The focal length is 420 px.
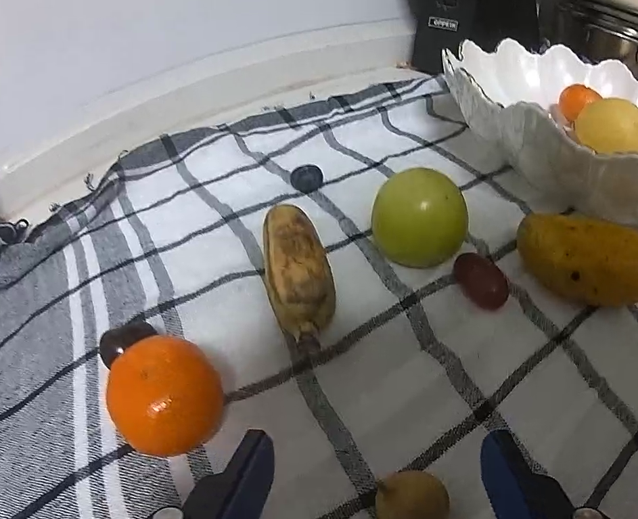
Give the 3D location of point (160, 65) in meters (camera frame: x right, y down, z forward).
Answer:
(-0.165, -0.201, 0.371)

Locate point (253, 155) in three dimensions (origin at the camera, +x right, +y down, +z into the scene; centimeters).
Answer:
(-5.2, -8.2, 31.8)

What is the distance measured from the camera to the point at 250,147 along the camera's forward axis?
331 millimetres

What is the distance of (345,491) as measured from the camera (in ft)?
0.415

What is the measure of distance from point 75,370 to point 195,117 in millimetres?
300

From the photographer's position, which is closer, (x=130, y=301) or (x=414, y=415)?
(x=414, y=415)

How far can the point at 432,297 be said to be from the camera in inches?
7.36

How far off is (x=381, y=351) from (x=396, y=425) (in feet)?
0.114

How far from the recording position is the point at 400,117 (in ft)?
1.148

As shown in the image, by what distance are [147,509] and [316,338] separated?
0.095 metres

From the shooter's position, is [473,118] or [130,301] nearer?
[130,301]

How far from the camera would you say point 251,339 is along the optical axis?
0.183 metres

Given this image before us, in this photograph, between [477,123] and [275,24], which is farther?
[275,24]

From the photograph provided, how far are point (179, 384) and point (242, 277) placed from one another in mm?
87

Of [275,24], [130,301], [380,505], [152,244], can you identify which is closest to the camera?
[380,505]

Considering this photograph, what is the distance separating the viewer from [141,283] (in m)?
0.223

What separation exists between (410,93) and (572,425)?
347 millimetres

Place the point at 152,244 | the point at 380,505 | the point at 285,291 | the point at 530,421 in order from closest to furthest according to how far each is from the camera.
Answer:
the point at 380,505 < the point at 530,421 < the point at 285,291 < the point at 152,244

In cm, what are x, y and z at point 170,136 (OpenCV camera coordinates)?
(-13.3, -11.2, 34.5)

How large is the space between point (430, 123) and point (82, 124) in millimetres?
327

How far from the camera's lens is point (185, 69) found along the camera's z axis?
0.386 metres

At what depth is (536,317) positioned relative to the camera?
0.173 m

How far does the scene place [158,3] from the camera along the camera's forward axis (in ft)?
1.087
